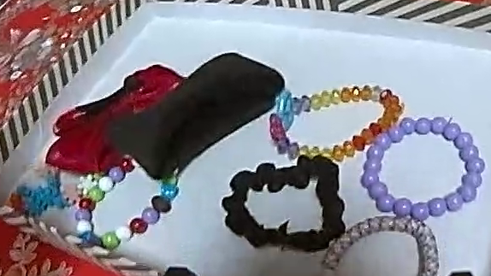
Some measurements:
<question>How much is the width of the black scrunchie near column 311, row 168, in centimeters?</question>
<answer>6.3 cm.</answer>
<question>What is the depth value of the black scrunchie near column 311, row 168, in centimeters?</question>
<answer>28.2 cm.</answer>
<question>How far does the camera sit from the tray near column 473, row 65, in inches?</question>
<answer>13.0 in.</answer>
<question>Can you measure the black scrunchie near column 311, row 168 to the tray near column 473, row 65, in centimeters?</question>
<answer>13.4 cm.</answer>
